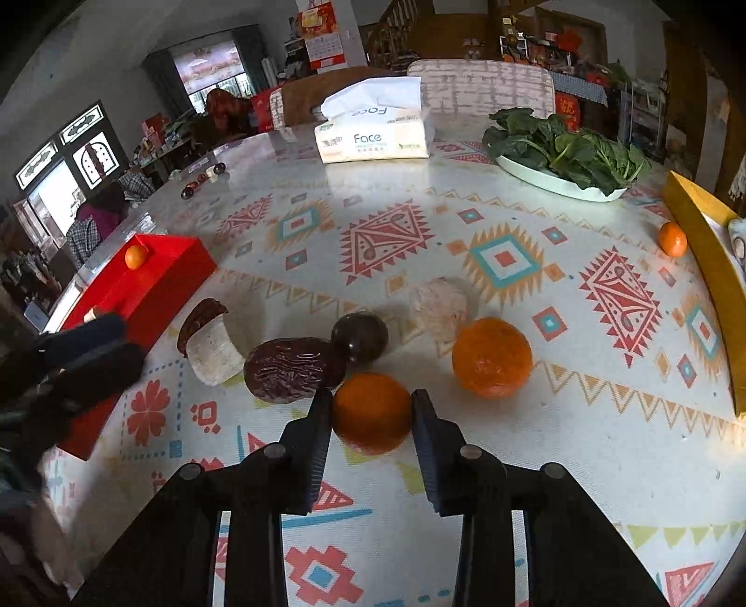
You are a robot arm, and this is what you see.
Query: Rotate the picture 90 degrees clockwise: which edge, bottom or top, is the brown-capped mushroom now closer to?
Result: top
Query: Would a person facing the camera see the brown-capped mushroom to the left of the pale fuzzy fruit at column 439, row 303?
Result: no
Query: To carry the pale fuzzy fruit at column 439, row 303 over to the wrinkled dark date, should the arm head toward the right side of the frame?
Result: no
